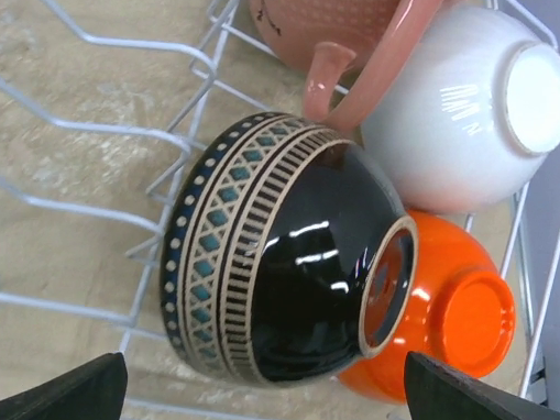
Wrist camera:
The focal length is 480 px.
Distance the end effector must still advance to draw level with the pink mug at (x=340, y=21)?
0.118 m
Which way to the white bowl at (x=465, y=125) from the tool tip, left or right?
Right
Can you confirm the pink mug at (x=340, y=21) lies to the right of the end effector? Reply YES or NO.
YES
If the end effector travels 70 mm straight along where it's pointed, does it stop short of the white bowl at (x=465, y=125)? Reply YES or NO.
YES
